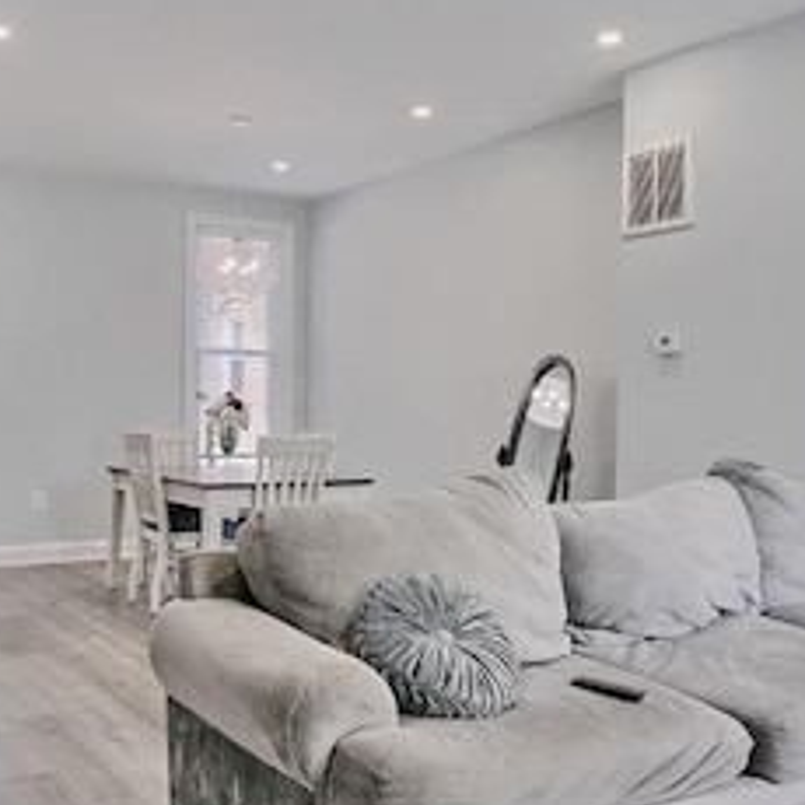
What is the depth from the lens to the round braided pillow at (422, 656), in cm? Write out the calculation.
Edge pixels: (346, 646), (514, 647)
Physical size across the line of sight ≈ 34.8 cm
Apparent size = sqrt((514 - 346)^2 + (647 - 646)^2) = 168 px
Focal length ≈ 990 px
Depth = focal length * physical size / apparent size = 990 * 34.8 / 168 = 205.1 cm
